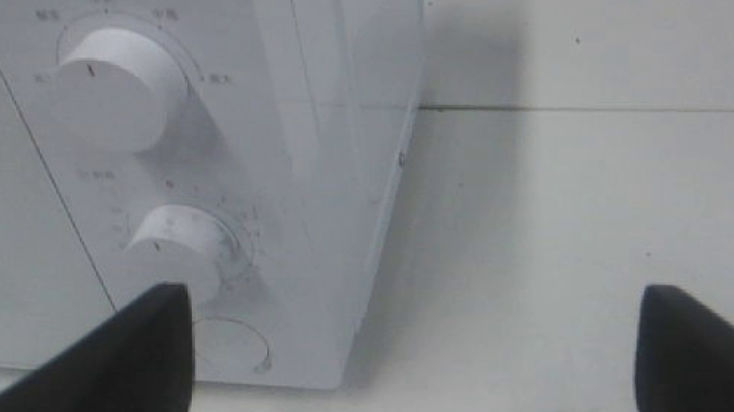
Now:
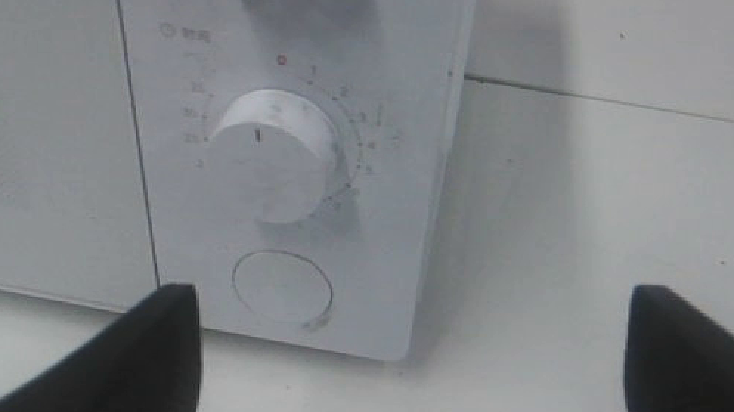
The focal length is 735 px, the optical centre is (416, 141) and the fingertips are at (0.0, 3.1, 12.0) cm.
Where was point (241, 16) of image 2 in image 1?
[131, 159]
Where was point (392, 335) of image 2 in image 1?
[324, 370]
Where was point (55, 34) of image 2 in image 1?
[6, 185]
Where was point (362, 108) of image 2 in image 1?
[241, 209]
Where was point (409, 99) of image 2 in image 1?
[274, 196]
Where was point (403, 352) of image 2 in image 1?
[338, 381]
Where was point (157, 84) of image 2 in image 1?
[87, 212]
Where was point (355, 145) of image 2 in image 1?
[245, 236]
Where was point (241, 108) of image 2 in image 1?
[146, 224]
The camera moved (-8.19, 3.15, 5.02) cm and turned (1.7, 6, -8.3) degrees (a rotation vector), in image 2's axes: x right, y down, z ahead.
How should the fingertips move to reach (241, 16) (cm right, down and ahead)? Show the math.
Same point in image 1: (131, 159)
Lens distortion: small
Without the rotation = (131, 159) rotated by (-1.7, -6, 8.3) degrees = (37, 133)
Shift in x = 37 - 241 = -204 px
Pixels from centre = 37 - 416 = -379 px
Depth = (focal length * move right - pixels from centre * move ahead) / shift = (735 * (-8.19) - (-379) * 5.02) / (-204) = (-6019.65 - (-1902.58)) / (-204) = -4117.07 / (-204) = 20.2 cm
Right of the camera = (x - centre x) * depth / focal length = (241 - 416) * 20.2 / 735 = -4.8 cm
Down from the camera = (y - centre y) * depth / focal length = (16 - 141) * 20.2 / 735 = -3.4 cm
From the fingertips = (right, down, depth) - fingertips = (-4.8, -3.4, 20.2) - (0.0, 3.1, 12.0) = (-4.8, -6.5, 8.2) cm
Would the fingertips close on that exact spot? no
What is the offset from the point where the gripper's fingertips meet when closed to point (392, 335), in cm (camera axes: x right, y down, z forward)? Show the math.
Same point in image 1: (324, 370)
Lens distortion: small
Without the rotation = (324, 370) rotated by (-1.7, -6, 8.3) degrees = (208, 377)
Shift in x = 208 - 392 = -184 px
Pixels from centre = 208 - 416 = -208 px
Depth = (focal length * move right - pixels from centre * move ahead) / shift = (735 * (-8.19) - (-208) * 5.02) / (-184) = (-6019.65 - (-1044.16)) / (-184) = -4975.49 / (-184) = 27.0 cm
Right of the camera = (x - centre x) * depth / focal length = (392 - 416) * 27.0 / 735 = -0.9 cm
Down from the camera = (y - centre y) * depth / focal length = (335 - 141) * 27.0 / 735 = 7.1 cm
From the fingertips = (right, down, depth) - fingertips = (-0.9, 7.1, 27.0) - (0.0, 3.1, 12.0) = (-0.9, 4.0, 15.0) cm
Would the fingertips close on that exact spot? no
